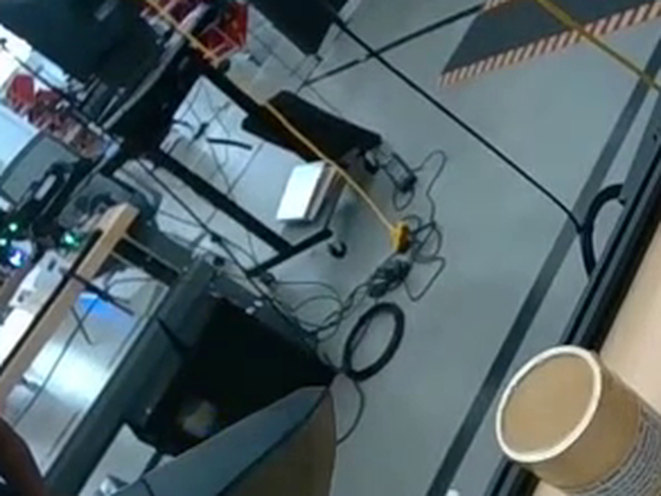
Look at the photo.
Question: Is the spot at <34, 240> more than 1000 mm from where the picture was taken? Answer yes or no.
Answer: Yes.

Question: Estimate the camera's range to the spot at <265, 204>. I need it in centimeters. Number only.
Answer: 367.2

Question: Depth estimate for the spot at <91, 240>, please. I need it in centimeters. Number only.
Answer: 251.5

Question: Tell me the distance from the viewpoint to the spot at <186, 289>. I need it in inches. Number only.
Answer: 95.5

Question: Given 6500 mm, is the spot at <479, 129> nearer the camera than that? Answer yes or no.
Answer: Yes.

